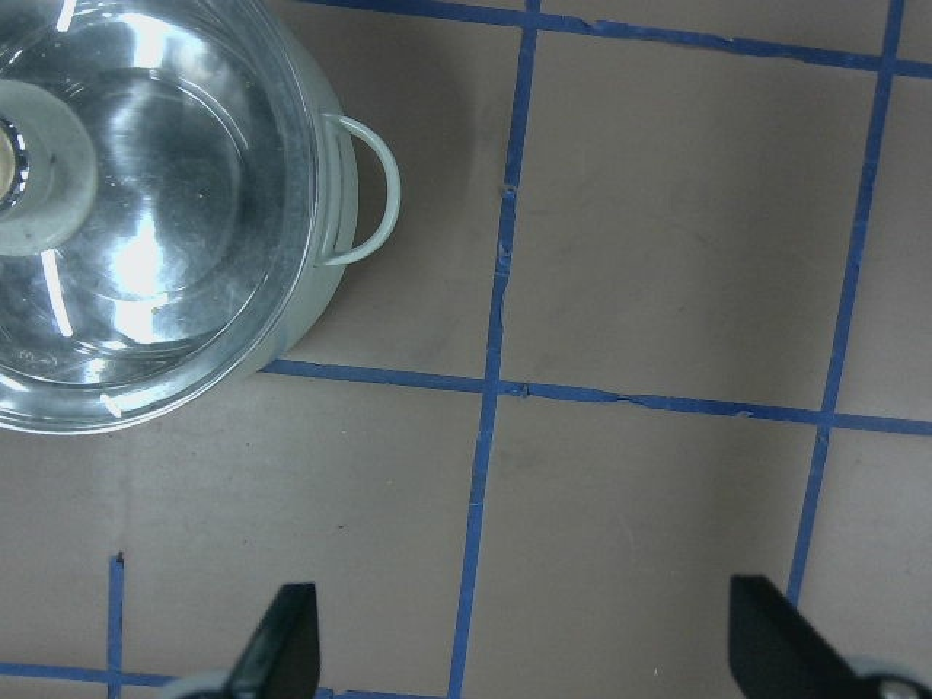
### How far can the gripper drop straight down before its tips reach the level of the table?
~30.0 cm

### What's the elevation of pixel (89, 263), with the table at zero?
~5.3 cm

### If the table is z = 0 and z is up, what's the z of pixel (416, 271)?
~0.0 cm

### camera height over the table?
~44.9 cm

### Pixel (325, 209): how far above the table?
~12.1 cm

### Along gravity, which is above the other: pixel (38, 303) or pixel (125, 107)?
Pixel (38, 303)

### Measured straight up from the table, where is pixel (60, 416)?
~13.4 cm

